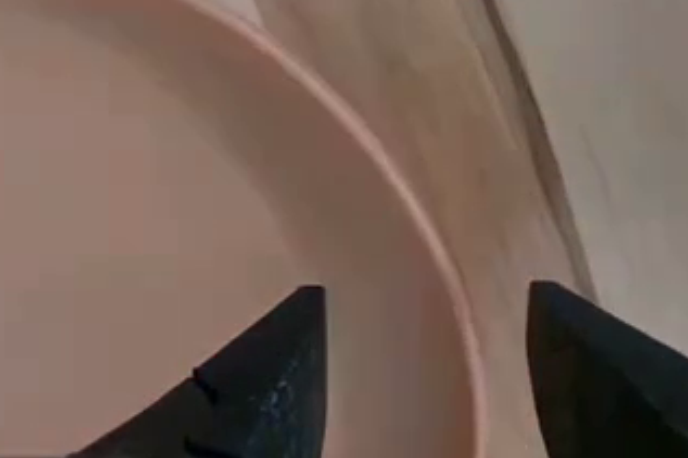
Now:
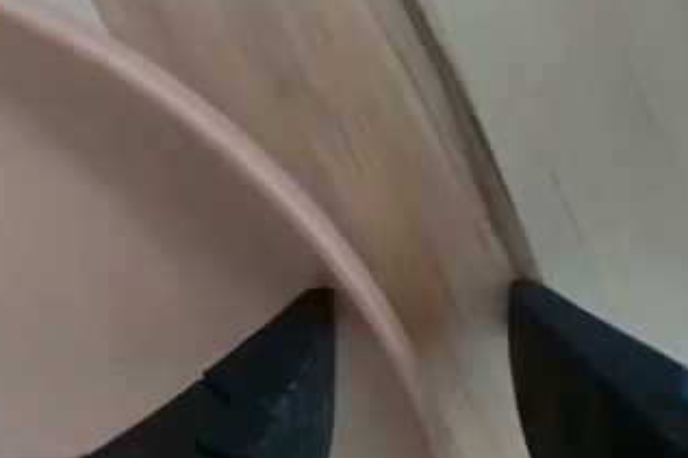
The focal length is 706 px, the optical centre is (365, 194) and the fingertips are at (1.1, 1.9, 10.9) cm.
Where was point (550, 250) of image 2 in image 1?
[584, 208]
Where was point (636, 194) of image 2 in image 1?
[656, 168]
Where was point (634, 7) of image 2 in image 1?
[662, 23]
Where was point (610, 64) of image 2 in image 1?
[641, 65]
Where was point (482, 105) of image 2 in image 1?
[539, 90]
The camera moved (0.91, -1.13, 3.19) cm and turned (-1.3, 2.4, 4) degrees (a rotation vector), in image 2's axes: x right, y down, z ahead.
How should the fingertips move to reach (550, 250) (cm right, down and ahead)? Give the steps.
In image 1: (584, 208)
Lens distortion: small
Without the rotation = (584, 208) rotated by (1.3, -2.4, -4) degrees = (552, 178)
Parallax in y = 178 − 250 = -72 px
Pixels from centre = 178 − 194 = -16 px
Depth = (focal length × move down − pixels from centre × move ahead) / parallax = (706 × (-1.13) − (-16) × 3.19) / (-72) = (-797.78 − (-51.04)) / (-72) = -746.74 / (-72) = 10.4 cm
Right of the camera = (x − centre x) × depth / focal length = (550 − 365) × 10.4 / 706 = 2.7 cm
Down from the camera = (y − centre y) × depth / focal length = (250 − 194) × 10.4 / 706 = 0.8 cm
Offset = (right, down, depth) − fingertips = (2.7, 0.8, 10.4) − (1.1, 1.9, 10.9) = (1.6, -1.1, -0.5) cm
Would the fingertips close on that exact spot? maybe
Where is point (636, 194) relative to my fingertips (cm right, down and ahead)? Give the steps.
In image 1: (656, 168)
Lens distortion: small
Without the rotation = (656, 168) rotated by (1.3, -2.4, -4) degrees = (619, 134)
Parallax in y = 134 − 194 = -60 px
Pixels from centre = 134 − 194 = -60 px
Depth = (focal length × move down − pixels from centre × move ahead) / parallax = (706 × (-1.13) − (-60) × 3.19) / (-60) = (-797.78 − (-191.4)) / (-60) = -606.38 / (-60) = 10.1 cm
Right of the camera = (x − centre x) × depth / focal length = (636 − 365) × 10.1 / 706 = 3.9 cm
Down from the camera = (y − centre y) × depth / focal length = (194 − 194) × 10.1 / 706 = 0.0 cm
Offset = (right, down, depth) − fingertips = (3.9, 0.0, 10.1) − (1.1, 1.9, 10.9) = (2.8, -1.9, -0.8) cm
Would the fingertips close on that exact spot? no
